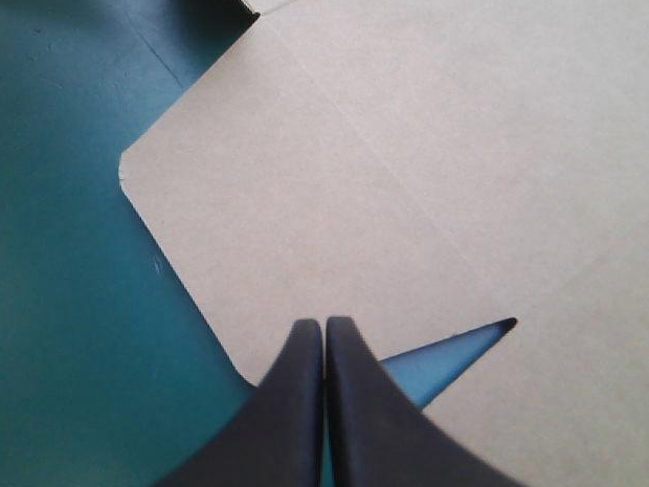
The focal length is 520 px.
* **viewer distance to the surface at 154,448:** 7.9 inches
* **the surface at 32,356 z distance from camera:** 8.5 inches
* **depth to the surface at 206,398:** 8.1 inches
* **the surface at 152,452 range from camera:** 7.9 inches
